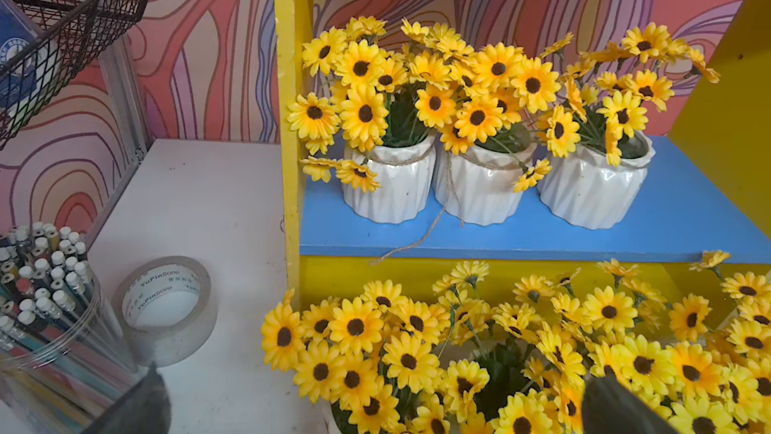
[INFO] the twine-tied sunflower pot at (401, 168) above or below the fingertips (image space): above
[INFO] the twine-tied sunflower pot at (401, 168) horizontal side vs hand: right
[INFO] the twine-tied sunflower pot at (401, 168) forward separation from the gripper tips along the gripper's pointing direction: 26 cm
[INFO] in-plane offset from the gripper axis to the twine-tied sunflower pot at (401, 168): right: 3 cm, down: 8 cm
